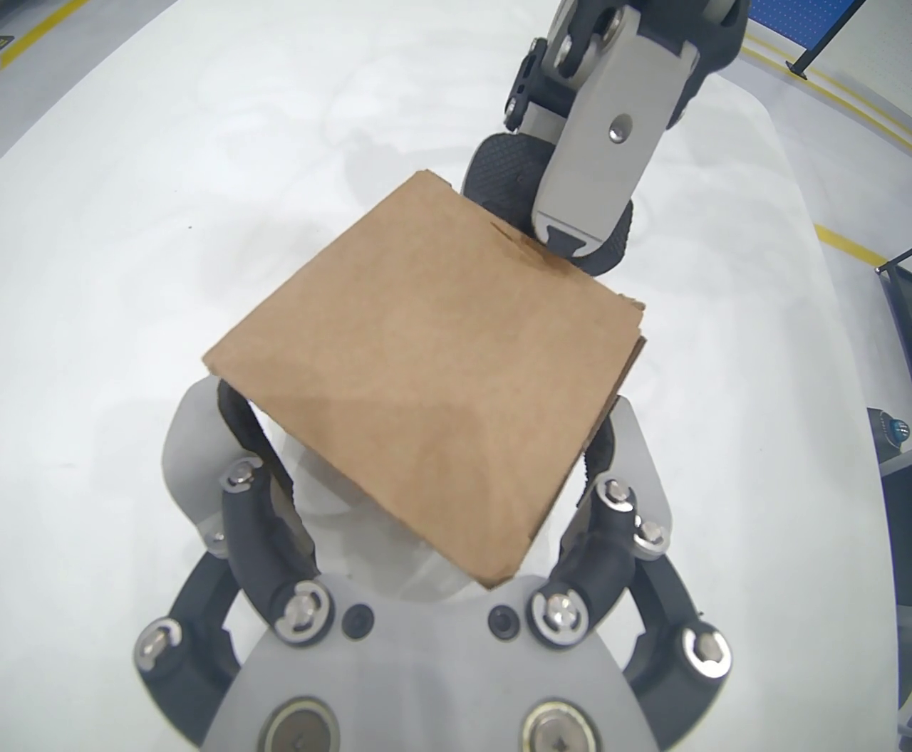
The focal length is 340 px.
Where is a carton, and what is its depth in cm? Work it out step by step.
Location: (427, 385)
Opposite edges: (319, 252), (577, 458)
Size in pixels = sqrt((577 - 319)^2 + (458 - 252)^2) = 330 px
Physical size: about 8.7 cm
Distance = focal length * physical size / size in pixels = 340 * 8.7 / 330 = 9.0 cm
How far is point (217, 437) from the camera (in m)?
0.082
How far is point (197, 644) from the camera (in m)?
0.061
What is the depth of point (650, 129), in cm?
7.4
